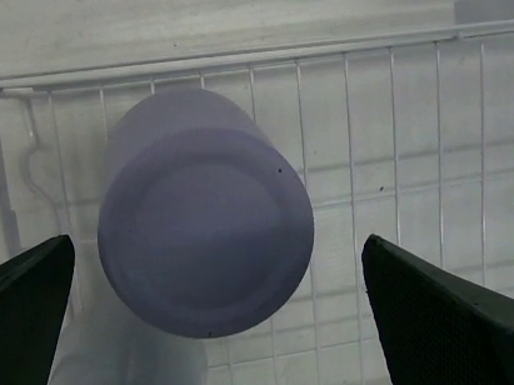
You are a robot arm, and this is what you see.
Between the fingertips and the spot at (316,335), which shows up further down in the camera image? the spot at (316,335)
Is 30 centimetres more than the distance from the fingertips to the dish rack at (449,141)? yes
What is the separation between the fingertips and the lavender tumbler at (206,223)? 1.6 centimetres
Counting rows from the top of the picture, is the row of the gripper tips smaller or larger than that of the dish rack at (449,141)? larger
